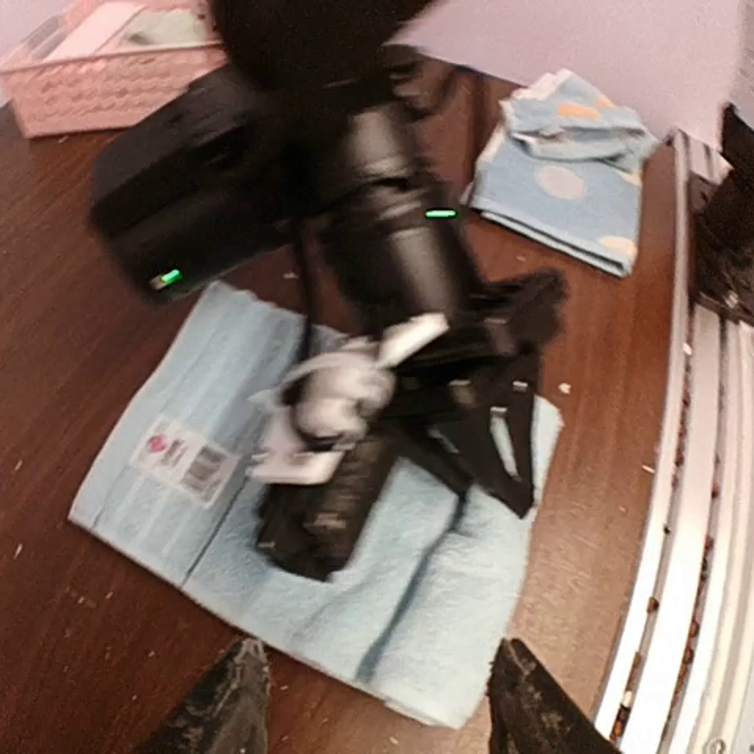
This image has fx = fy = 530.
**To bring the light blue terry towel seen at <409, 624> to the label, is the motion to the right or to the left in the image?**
left

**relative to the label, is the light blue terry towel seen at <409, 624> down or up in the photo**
down

